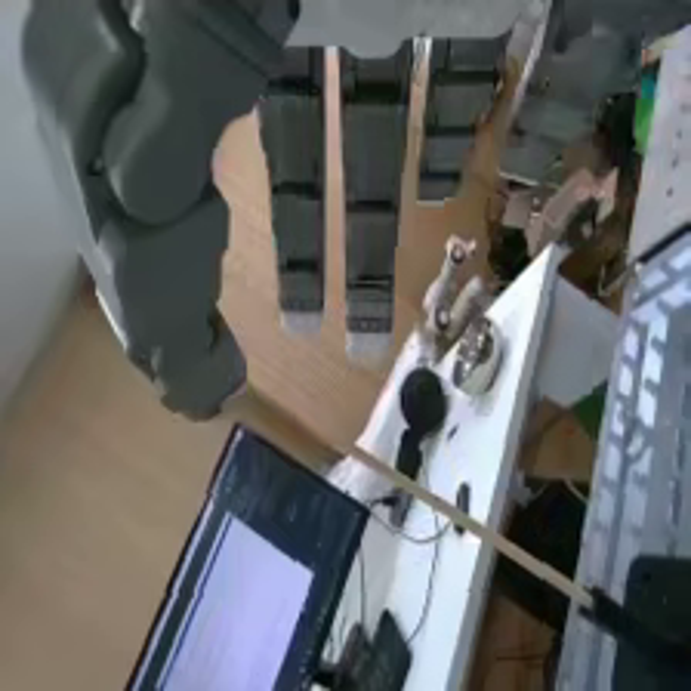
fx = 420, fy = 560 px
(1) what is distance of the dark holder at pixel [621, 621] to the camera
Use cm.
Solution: About 19.6 cm.
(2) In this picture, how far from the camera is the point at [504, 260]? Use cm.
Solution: About 301.1 cm.
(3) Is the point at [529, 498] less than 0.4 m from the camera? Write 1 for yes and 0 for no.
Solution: 0
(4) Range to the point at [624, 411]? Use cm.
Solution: About 29.8 cm.
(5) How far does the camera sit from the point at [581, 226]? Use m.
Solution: About 1.892 m.
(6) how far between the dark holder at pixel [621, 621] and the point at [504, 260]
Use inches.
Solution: About 119.3 in.
